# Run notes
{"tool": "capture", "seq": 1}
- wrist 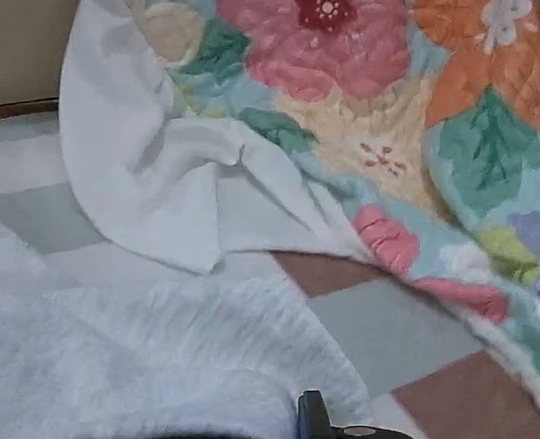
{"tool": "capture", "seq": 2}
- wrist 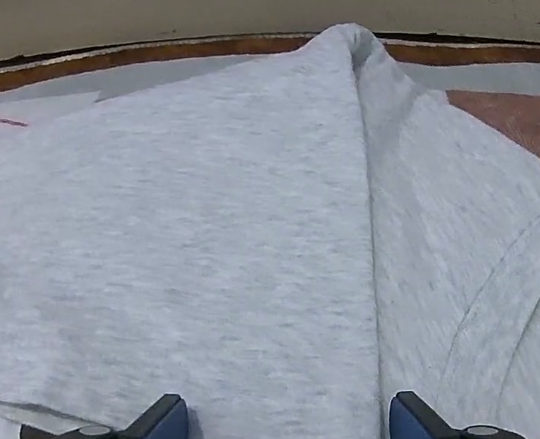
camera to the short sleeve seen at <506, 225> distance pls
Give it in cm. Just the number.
20

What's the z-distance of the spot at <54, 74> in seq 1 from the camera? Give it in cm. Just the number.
39

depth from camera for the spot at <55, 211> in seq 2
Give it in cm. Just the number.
21

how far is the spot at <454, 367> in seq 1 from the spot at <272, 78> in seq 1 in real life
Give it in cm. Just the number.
25

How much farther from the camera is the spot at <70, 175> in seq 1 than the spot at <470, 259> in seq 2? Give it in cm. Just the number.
11

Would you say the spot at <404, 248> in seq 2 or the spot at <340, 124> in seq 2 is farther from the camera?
spot at <340, 124> in seq 2

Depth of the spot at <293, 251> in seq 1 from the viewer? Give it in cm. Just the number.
29

